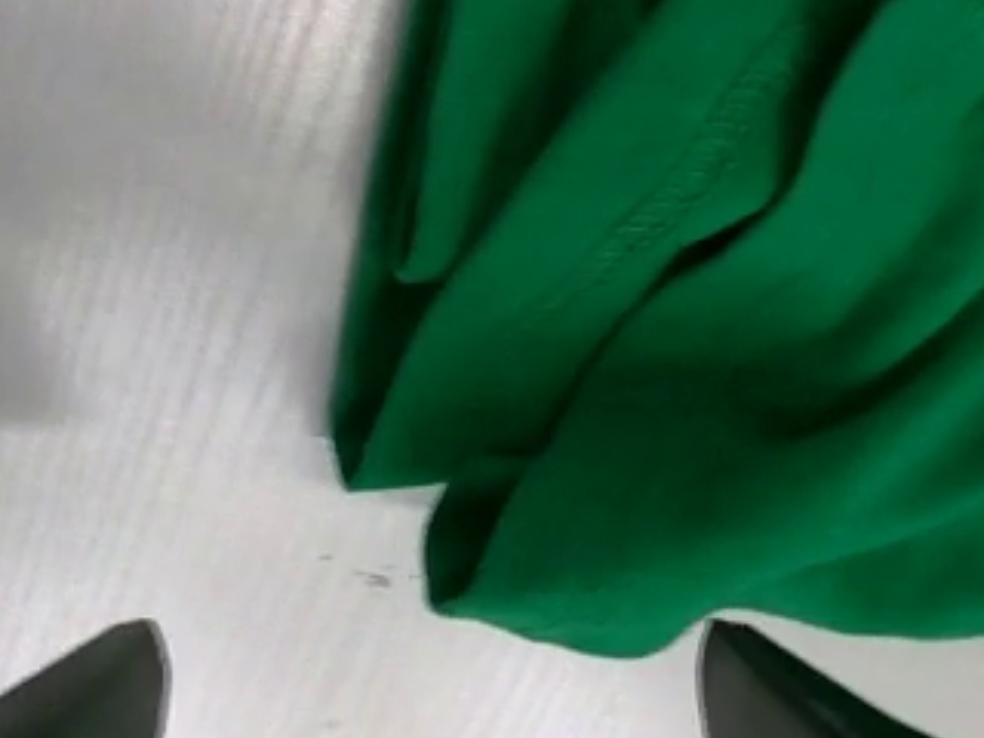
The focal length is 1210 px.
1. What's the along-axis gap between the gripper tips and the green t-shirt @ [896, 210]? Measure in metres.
about 0.063m
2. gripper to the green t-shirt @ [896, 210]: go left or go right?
right
